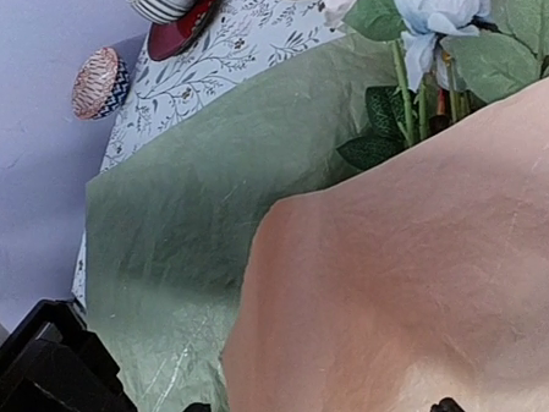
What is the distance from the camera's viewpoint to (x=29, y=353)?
129 millimetres

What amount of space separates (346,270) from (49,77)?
23.50 inches

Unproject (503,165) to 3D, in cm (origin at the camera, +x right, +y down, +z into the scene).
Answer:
(8.3, -1.5, 13.6)

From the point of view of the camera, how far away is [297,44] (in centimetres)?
35.4

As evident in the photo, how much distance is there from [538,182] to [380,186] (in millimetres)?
73

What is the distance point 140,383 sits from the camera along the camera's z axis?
302 millimetres

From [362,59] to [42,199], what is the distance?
1.856 ft

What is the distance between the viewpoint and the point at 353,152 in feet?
0.771

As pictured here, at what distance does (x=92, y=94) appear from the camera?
57.7 cm

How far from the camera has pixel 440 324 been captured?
0.149 meters

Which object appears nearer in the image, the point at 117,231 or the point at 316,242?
the point at 316,242

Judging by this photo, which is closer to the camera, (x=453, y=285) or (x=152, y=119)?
(x=453, y=285)

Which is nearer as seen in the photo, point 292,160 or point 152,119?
point 292,160

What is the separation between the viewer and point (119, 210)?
347 mm

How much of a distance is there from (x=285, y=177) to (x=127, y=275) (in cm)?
16.2

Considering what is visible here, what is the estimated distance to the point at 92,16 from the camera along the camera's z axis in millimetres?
595

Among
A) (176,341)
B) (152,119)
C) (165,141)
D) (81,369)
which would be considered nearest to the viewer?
(81,369)

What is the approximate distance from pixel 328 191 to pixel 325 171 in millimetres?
58

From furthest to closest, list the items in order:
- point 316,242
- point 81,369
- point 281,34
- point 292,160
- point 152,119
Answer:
point 152,119
point 281,34
point 292,160
point 316,242
point 81,369

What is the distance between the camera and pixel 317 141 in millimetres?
261

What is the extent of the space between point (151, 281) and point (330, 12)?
0.771 ft

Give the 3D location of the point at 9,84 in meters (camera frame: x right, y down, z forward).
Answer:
(-0.409, -0.182, 0.532)

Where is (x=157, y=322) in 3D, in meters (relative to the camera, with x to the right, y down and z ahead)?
(-0.093, 0.090, 0.309)
